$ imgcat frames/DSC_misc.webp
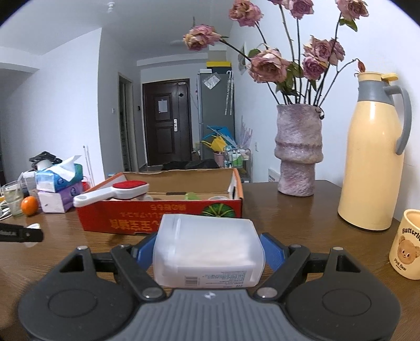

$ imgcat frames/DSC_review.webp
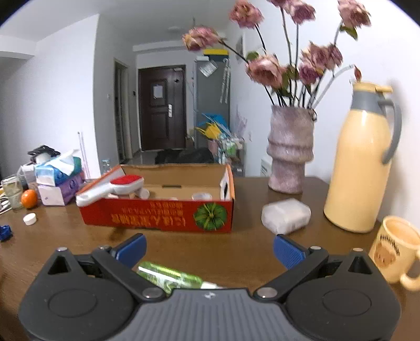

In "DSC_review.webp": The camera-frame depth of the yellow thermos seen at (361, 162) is 30 cm.
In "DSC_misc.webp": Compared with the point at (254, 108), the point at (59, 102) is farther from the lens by 33 cm.
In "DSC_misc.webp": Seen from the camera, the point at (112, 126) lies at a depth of 287 cm.
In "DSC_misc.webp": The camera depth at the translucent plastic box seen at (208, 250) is 12 cm.
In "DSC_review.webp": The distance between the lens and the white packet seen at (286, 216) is 35 cm.
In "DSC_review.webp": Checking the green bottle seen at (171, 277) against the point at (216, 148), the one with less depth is the green bottle seen at (171, 277).
